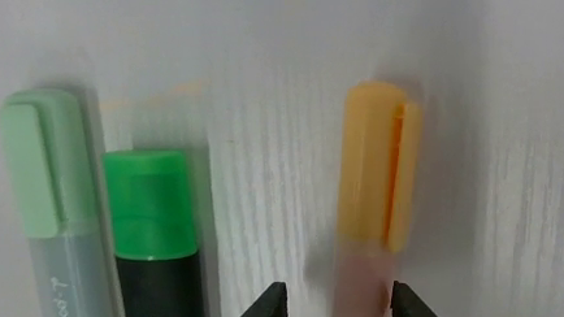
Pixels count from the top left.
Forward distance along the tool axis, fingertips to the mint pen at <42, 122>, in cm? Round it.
Around 4 centimetres
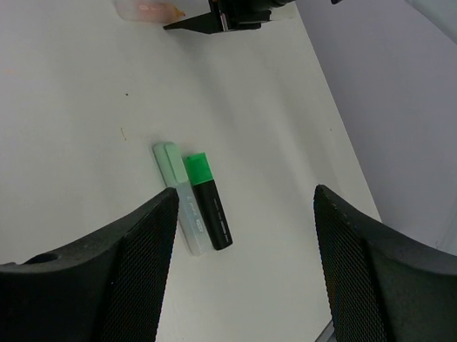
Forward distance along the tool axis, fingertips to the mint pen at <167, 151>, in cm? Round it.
Around 14 centimetres
